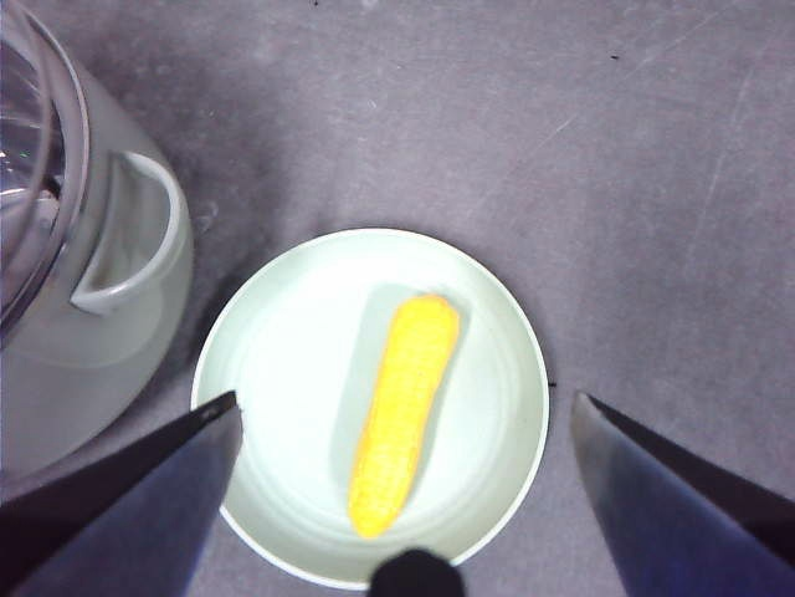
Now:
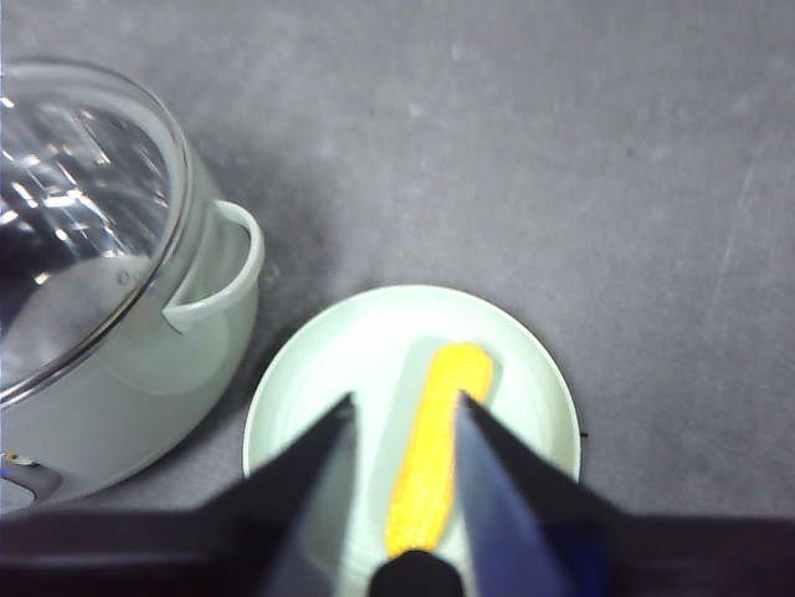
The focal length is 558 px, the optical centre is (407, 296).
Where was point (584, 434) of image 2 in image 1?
[553, 384]
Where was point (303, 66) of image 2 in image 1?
out of view
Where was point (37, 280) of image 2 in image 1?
out of view
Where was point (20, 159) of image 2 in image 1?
out of view
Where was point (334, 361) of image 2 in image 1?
[287, 314]
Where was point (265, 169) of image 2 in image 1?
[192, 79]
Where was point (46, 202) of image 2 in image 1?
out of view
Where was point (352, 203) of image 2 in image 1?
[298, 122]
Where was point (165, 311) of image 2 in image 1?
[75, 299]
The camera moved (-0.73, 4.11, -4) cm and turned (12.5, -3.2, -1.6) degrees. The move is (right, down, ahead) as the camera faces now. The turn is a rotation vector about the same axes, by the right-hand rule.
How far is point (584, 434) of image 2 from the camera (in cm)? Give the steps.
Same point in image 1: (553, 384)
Lens distortion: small
Without the rotation = (553, 384) rotated by (-12.5, 3.2, 1.6) degrees = (593, 523)
Disparity in y = 523 - 434 = 89 px
Pixels from centre = 523 - 296 = 227 px
Depth = (focal length · move down - pixels from centre · move ahead) / disparity = (558 · 4.11 - 227 · (-4)) / 89 = (2293.38 - (-908)) / 89 = 3201.38 / 89 = 36.0 cm
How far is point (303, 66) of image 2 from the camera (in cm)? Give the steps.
Same point in image 1: out of view, so can't triangulate
Depth ≈ 55.2 cm
